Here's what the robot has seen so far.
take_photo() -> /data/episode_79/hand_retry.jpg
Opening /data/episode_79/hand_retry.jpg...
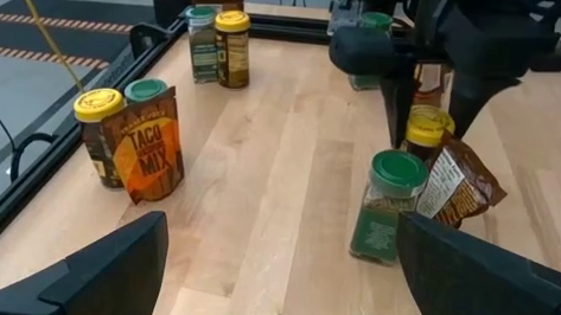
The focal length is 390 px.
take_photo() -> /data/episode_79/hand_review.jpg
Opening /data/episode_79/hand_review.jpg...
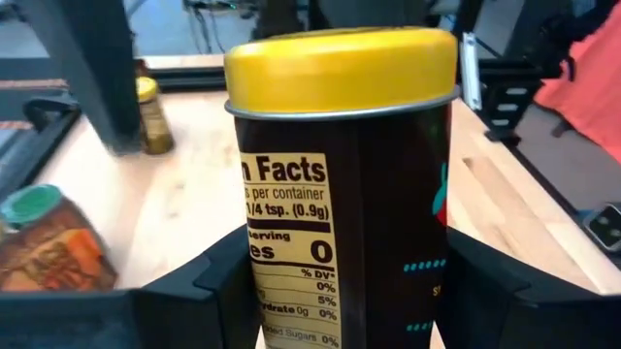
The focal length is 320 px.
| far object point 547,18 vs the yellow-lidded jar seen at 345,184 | Point 547,18 |
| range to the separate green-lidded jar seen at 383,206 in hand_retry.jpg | 32.2 centimeters |
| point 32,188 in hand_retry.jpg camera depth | 40.8 centimeters |
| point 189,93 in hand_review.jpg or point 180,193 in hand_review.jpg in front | Point 180,193 in hand_review.jpg |
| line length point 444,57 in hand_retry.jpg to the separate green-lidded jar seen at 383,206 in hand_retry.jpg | 13.3 centimeters |
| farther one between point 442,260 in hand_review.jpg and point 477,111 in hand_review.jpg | Point 477,111 in hand_review.jpg |
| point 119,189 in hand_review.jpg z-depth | 42.7 centimeters |
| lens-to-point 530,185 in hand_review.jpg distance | 45.9 centimeters |
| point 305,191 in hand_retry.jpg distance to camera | 44.0 centimeters |
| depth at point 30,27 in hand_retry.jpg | 268.0 centimeters |
